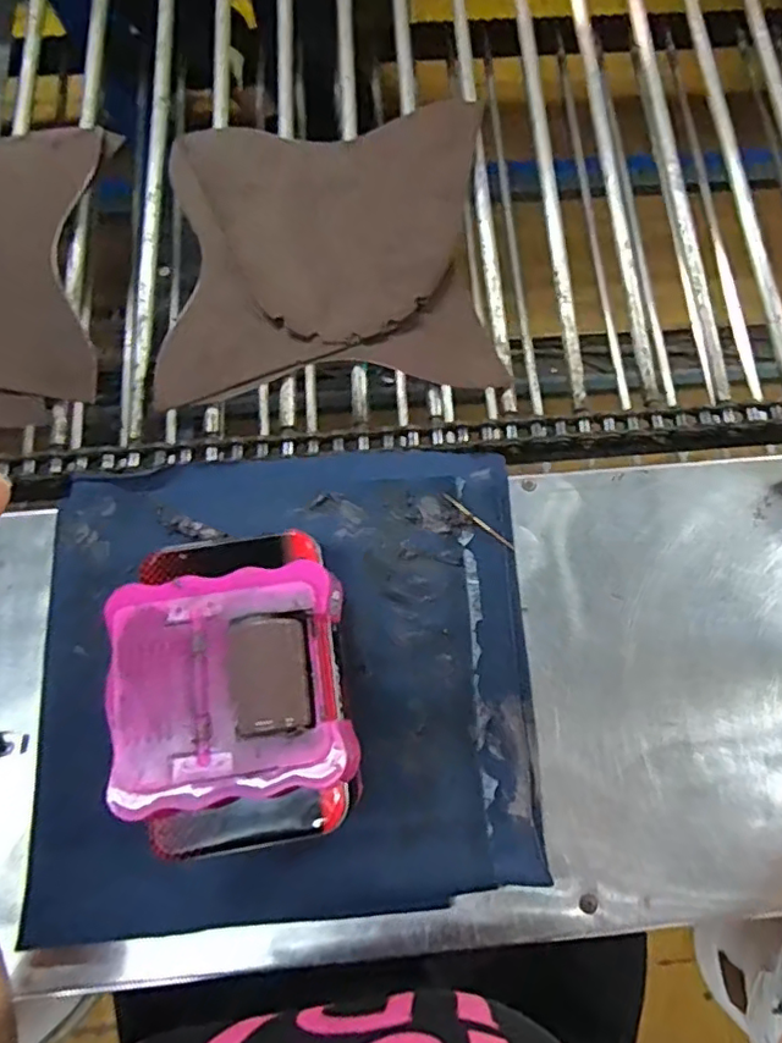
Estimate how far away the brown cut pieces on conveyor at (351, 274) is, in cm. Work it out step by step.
Opposite edges: (155, 372), (510, 374)
Actual span: about 29.5 cm
Span in the image = sqrt((510 - 155)^2 + (374 - 372)^2) = 355 px
Focal length: about 690 px
Distance from the camera = focal length * actual span / span in the image = 690 * 29.5 / 355 = 57.3 cm
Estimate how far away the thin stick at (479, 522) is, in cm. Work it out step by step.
Opposite edges: (442, 494), (512, 551)
Actual span: about 6.4 cm
Span in the image = sqrt((512 - 442)^2 + (551 - 494)^2) = 90 px
Distance from the camera = focal length * actual span / span in the image = 690 * 6.4 / 90 = 49.1 cm
